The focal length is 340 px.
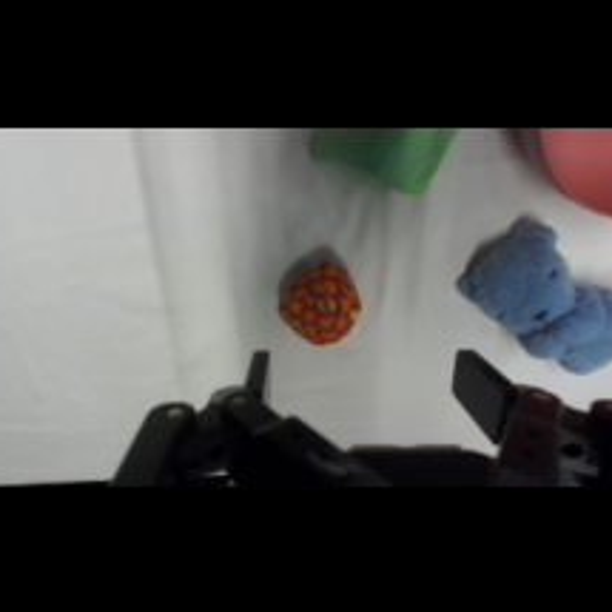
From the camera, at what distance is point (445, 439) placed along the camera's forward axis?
382 millimetres

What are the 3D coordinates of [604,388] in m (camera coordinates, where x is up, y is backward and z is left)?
(-0.085, -0.354, -0.306)

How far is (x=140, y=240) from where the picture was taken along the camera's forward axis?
11.72 inches

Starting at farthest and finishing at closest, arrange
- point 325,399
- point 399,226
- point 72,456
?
point 72,456 > point 325,399 > point 399,226

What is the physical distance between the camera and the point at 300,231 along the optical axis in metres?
0.29

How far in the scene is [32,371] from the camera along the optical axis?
0.35 meters

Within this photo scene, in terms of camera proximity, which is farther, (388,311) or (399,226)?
(388,311)

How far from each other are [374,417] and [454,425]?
0.09 m

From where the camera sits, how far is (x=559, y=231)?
0.961ft

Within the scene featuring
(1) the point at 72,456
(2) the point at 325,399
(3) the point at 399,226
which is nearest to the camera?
(3) the point at 399,226

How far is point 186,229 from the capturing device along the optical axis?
0.29 m

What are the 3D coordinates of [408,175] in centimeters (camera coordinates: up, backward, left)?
(9.4, -24.9, -7.3)

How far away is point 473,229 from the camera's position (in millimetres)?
292

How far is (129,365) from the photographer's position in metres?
0.35

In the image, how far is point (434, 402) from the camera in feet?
1.19

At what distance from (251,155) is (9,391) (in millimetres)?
354

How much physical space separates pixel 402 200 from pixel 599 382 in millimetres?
282

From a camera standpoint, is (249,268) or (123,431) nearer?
(249,268)

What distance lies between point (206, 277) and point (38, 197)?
0.15 meters

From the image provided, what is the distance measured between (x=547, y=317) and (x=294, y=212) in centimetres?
21.3

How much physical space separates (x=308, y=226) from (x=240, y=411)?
0.715 feet

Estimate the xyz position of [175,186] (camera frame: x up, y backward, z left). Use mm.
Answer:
(97, -280, 106)

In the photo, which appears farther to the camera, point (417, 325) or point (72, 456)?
point (72, 456)
